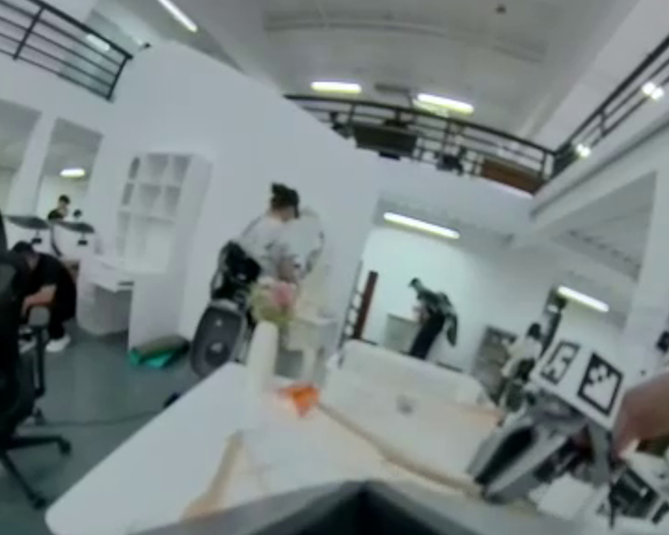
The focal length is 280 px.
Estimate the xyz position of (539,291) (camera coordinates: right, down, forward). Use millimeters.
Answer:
(3480, 248, 4118)

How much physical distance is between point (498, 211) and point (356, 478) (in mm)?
3816

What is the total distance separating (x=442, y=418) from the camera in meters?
0.430

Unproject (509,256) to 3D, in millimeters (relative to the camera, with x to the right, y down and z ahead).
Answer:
(2922, -311, 4309)

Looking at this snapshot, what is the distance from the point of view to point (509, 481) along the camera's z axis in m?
0.179

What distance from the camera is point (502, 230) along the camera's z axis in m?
3.752

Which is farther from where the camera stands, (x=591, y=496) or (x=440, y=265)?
(x=440, y=265)

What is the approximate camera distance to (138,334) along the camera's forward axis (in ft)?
7.393

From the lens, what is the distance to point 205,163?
2.688m

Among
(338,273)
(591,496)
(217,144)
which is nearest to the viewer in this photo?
(591,496)

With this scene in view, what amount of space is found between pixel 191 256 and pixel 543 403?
3.017 metres

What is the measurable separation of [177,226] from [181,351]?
3.894ft

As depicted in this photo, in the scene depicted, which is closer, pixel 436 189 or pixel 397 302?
pixel 436 189

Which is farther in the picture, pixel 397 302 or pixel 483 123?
pixel 483 123

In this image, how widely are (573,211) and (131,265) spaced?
4.131 metres

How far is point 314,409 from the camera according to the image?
2.311ft

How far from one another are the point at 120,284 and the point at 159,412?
1163 mm

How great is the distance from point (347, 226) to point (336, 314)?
28.83 inches

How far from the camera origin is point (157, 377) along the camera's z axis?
6.404 ft

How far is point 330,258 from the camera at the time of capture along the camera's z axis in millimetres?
2376

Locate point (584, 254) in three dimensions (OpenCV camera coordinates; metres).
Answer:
(3.263, -0.370, 2.996)

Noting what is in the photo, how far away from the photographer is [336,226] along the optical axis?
2.393 m

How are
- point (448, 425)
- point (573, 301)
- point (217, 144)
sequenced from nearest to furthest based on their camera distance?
point (448, 425) → point (217, 144) → point (573, 301)
